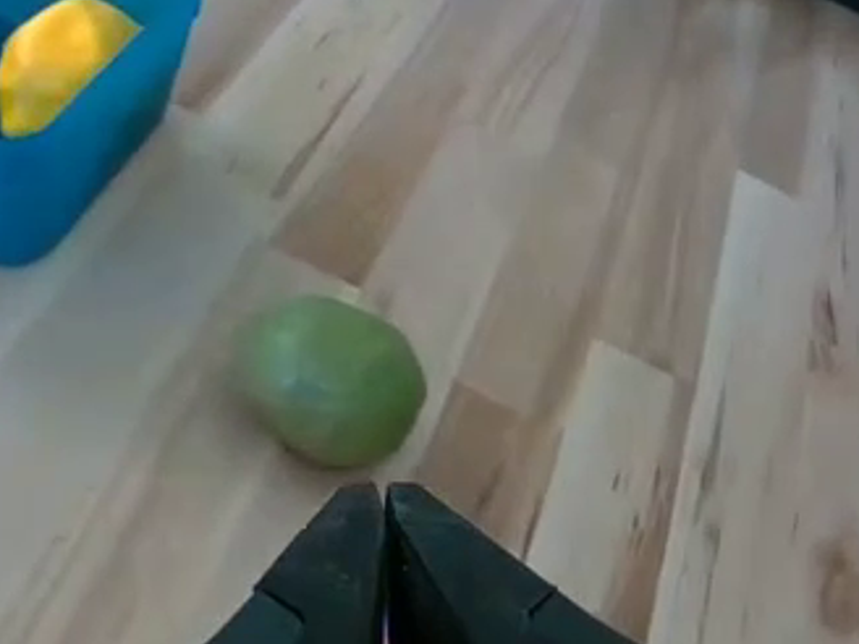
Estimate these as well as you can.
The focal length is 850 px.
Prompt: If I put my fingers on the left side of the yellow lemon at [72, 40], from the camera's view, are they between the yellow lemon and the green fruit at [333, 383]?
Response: no

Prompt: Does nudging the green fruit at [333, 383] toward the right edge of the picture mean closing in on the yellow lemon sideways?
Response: no

